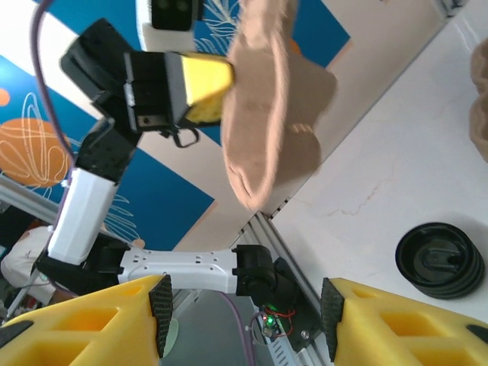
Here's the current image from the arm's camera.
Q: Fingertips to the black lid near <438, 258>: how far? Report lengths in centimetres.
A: around 38.2 centimetres
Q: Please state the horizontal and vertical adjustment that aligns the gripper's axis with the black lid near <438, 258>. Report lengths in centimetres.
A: 24.5 centimetres right, 18.4 centimetres down
